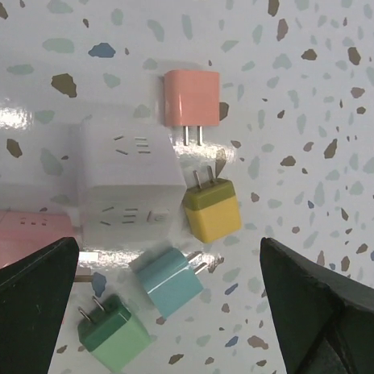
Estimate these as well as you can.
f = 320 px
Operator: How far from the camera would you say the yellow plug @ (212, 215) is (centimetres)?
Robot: 26.0cm
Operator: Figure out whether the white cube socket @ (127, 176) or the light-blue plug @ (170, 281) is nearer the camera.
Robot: the white cube socket
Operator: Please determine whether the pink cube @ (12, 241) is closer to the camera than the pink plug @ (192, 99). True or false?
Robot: true
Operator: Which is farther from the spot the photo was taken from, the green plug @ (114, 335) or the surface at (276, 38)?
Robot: the surface at (276, 38)
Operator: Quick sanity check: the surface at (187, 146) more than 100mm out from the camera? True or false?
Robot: true
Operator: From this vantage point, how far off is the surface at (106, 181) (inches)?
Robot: 6.8in
